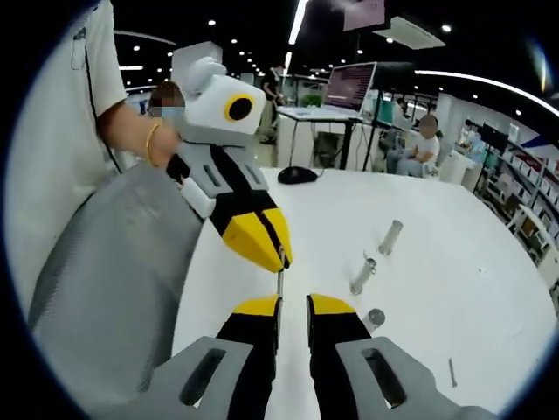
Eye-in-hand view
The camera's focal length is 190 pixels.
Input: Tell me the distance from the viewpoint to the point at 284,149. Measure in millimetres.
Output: 2093 millimetres.
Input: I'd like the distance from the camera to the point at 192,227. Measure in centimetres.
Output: 31.2 centimetres.
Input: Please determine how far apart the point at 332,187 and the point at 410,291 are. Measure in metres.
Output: 0.335 metres.
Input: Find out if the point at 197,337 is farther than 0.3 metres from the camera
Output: No.
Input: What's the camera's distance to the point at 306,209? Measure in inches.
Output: 15.6 inches.
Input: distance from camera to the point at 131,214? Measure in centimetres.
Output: 19.1 centimetres.
